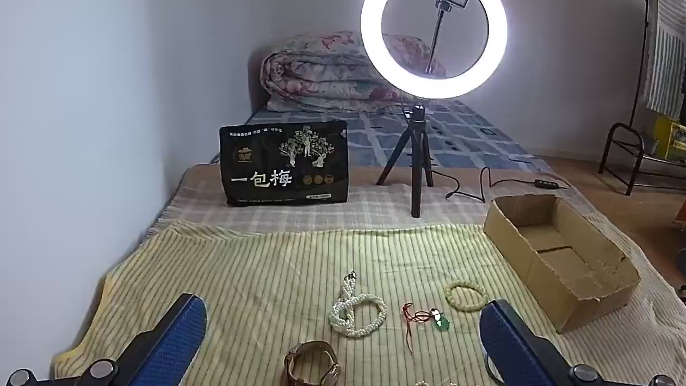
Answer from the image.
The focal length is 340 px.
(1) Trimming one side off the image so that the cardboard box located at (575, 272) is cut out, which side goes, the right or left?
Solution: right
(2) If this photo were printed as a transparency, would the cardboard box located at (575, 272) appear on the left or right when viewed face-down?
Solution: left
